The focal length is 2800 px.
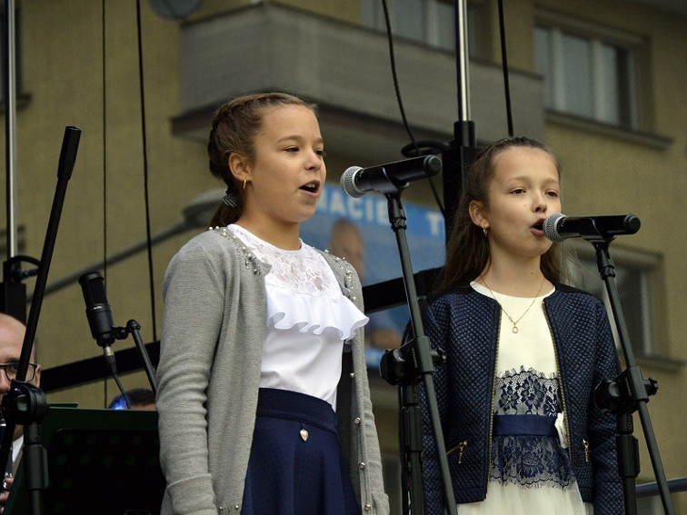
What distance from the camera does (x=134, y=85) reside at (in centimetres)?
1277

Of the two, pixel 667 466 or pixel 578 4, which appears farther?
pixel 578 4

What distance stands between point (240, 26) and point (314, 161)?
13.9 m

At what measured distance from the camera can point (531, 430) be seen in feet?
20.8

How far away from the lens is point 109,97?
1225cm

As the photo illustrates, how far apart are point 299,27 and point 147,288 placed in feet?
29.6

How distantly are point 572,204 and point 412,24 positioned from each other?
3.85 m

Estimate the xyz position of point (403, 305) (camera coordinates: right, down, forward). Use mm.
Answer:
(207, 165, 9616)

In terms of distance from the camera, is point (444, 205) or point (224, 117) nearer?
point (224, 117)

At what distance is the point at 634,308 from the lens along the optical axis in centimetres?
1342

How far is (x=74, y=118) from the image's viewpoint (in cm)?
1355

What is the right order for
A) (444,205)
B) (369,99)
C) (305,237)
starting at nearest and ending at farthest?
1. (444,205)
2. (305,237)
3. (369,99)

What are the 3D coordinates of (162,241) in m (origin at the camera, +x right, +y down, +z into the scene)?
(-0.79, -0.07, 12.25)

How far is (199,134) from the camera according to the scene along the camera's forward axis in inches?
683

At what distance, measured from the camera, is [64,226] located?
12538 millimetres

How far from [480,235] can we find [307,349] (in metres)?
1.23

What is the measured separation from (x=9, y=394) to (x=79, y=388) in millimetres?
5748

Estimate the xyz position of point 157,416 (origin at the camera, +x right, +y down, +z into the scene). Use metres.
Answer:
(-0.41, 0.35, 6.24)

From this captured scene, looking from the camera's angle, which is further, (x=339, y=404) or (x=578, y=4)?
(x=578, y=4)

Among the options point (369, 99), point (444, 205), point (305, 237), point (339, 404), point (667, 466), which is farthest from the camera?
point (369, 99)

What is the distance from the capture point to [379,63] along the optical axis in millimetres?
15999

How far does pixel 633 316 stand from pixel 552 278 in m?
6.52

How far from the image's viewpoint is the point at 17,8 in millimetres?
15885
